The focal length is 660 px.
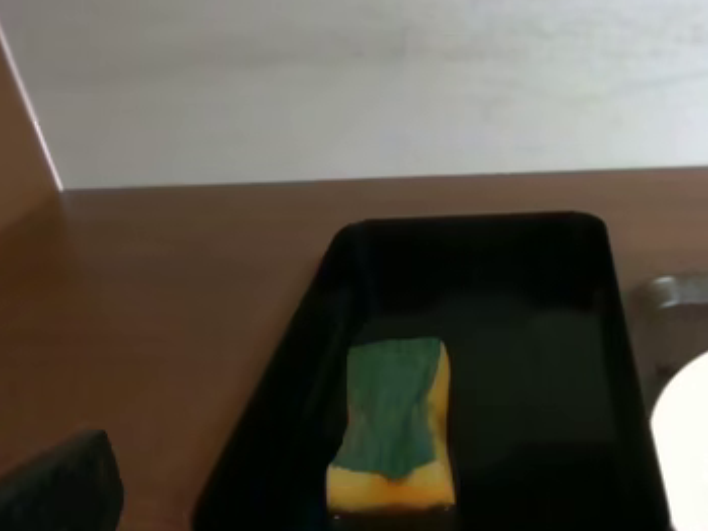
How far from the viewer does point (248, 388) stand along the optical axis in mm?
408

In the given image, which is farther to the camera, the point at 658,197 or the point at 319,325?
the point at 658,197

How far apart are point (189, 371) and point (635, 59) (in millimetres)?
425

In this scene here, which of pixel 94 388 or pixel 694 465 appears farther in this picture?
pixel 94 388

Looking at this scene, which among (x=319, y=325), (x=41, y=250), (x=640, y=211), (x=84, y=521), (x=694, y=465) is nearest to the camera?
(x=84, y=521)

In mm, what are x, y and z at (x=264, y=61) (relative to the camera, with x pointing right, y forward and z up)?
(-80, 615, 189)

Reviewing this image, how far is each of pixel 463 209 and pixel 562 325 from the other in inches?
7.19

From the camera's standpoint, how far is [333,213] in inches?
23.48

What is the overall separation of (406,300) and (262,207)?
0.224 meters

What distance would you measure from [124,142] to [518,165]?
398 millimetres

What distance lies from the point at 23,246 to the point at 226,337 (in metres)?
0.293

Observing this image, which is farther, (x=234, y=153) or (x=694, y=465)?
(x=234, y=153)

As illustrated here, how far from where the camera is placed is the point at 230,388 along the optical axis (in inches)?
16.19

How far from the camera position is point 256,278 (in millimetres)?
519

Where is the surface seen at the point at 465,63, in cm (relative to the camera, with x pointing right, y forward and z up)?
(9.9, 56.6, 17.8)

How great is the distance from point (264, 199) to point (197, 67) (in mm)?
138

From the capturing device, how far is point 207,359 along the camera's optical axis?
1.443 feet

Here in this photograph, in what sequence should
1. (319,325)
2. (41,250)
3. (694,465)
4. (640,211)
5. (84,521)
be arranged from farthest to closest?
(41,250)
(640,211)
(319,325)
(694,465)
(84,521)

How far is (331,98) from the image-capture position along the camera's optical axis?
2.019ft

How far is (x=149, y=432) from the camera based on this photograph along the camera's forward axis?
39.1cm

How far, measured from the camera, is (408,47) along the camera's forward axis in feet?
1.876

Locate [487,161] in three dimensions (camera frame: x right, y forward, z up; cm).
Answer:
(12.7, 60.7, 9.9)

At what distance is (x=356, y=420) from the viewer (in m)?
0.323
